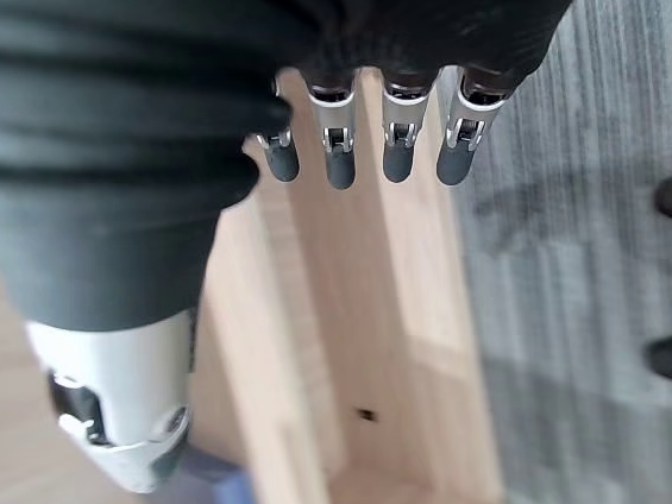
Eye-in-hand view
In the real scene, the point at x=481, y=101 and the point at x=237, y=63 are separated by 10.3 cm, point to point.
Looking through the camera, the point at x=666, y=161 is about 51.9 cm away.
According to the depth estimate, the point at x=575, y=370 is 63.4 cm from the camera.
